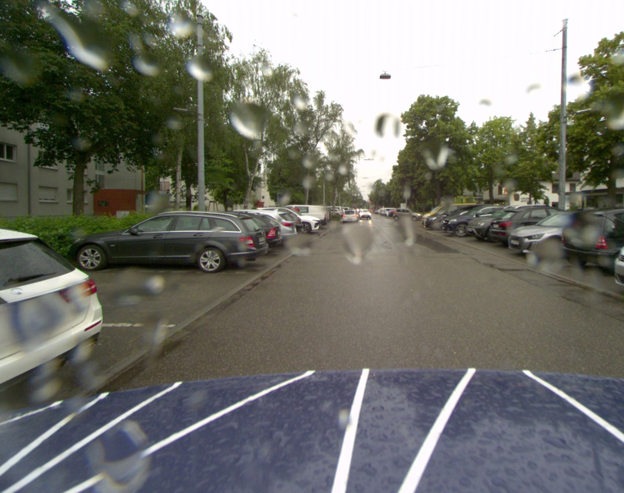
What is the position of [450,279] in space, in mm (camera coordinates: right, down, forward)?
(3355, 796, 7114)

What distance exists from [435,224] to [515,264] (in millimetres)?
13284

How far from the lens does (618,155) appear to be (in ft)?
48.4

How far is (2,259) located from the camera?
2.97 metres

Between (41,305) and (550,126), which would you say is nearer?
(41,305)

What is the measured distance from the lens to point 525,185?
2597 cm

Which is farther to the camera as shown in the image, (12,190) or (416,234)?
(12,190)

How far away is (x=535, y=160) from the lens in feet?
75.3

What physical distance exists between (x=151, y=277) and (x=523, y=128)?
29500 millimetres

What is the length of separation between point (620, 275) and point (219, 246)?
8213mm

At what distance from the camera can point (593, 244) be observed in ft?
20.1

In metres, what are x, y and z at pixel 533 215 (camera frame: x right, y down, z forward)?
(9.15, -1.23, 11.42)

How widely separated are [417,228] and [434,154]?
865cm

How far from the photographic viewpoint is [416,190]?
173ft

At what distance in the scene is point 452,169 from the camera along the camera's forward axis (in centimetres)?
2915

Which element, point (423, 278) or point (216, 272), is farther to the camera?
point (216, 272)

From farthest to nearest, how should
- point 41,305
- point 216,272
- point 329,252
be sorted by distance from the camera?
point 329,252 → point 216,272 → point 41,305

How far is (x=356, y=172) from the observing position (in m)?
38.5

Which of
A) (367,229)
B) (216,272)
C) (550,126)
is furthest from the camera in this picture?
(367,229)

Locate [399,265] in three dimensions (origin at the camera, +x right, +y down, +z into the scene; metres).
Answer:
(2.60, 0.56, 8.87)

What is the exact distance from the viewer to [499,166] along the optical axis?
29.6 metres

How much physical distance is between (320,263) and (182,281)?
150 inches

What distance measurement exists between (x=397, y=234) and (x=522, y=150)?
49.0 feet
